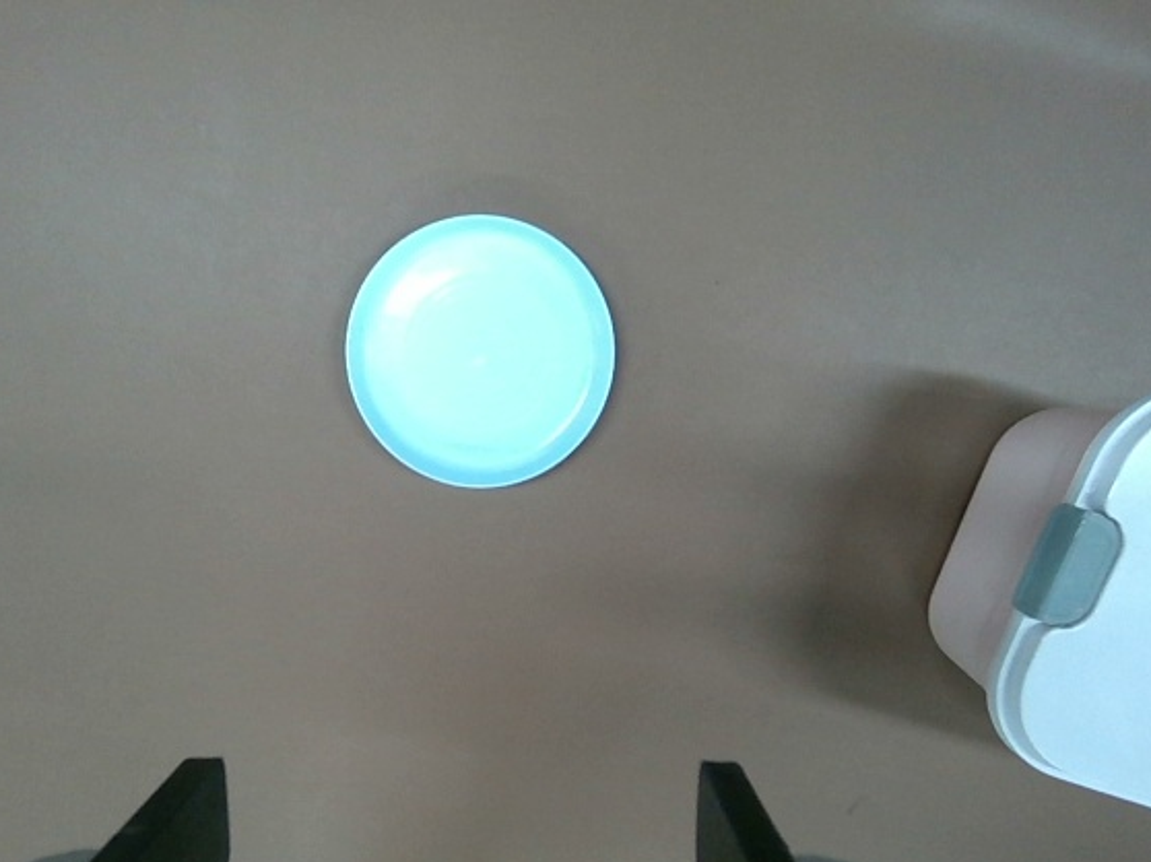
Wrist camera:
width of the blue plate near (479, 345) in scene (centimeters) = 18.4
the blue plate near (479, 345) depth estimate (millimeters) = 558
